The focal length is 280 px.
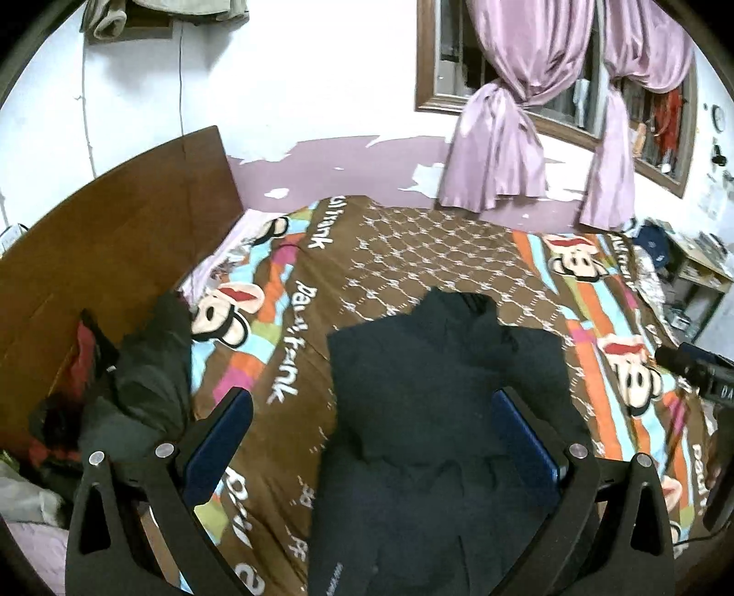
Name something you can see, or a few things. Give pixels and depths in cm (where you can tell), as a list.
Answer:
- headboard (106, 229)
- bedspread (414, 239): 93.6 cm

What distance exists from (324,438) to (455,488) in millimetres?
228

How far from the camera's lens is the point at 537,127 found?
823mm

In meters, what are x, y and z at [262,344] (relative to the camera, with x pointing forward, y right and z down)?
(0.638, -0.257, 0.082)

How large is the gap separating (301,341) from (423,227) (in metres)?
0.64

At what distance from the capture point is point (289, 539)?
11.89 inches

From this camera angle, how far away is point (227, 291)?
2.465ft

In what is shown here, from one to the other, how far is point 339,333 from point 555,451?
1.655 feet

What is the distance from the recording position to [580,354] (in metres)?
0.54

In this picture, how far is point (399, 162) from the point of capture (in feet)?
3.42

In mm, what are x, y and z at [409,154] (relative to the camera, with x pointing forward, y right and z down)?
(1011, 168, -633)

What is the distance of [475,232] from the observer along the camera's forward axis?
38.63 inches

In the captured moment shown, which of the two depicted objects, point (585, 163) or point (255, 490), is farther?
point (585, 163)

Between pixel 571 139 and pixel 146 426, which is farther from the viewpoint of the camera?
pixel 571 139

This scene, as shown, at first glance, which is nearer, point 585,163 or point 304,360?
point 304,360

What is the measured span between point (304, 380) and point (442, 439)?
29.6 cm

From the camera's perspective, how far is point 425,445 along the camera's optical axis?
0.36m

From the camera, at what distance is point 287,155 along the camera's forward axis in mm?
1040
